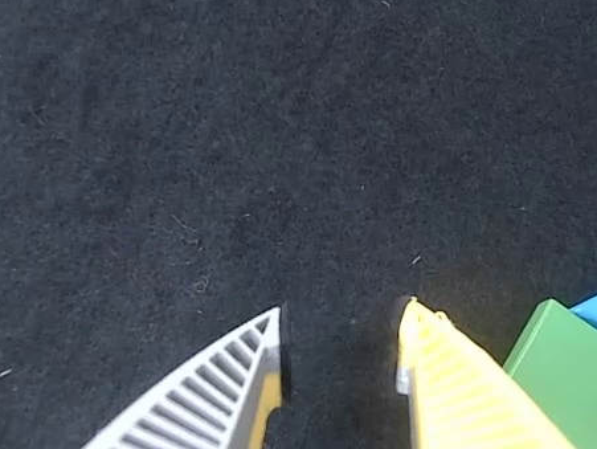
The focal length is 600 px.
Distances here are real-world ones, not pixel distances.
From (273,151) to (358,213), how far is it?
32mm

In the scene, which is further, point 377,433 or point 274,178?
point 274,178

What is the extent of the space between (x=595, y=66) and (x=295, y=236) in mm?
121

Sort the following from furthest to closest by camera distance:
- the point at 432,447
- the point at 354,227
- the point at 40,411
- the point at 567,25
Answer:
1. the point at 567,25
2. the point at 354,227
3. the point at 40,411
4. the point at 432,447

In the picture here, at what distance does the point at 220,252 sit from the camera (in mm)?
173

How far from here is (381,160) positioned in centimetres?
18.7

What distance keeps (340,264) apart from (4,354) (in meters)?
0.092

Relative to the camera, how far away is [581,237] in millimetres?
184

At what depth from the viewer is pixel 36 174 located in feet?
0.576

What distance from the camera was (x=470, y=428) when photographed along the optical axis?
9.7 centimetres

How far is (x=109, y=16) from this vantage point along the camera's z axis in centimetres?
19.4

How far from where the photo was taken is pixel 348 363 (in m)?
0.165

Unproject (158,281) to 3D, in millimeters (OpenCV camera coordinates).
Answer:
(-39, 16, 169)

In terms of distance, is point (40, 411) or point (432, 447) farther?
point (40, 411)

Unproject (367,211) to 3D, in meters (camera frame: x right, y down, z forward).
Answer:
(0.021, -0.004, 0.181)

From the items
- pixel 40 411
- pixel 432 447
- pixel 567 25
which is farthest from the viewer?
pixel 567 25

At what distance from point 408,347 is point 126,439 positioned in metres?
0.059

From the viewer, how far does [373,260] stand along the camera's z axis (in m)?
0.176

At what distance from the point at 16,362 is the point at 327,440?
0.083 m

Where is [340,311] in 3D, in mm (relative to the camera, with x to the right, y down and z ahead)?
(12, 25, 170)

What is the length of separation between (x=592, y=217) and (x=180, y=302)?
0.128 m

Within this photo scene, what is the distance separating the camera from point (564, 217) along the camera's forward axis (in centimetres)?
18.6
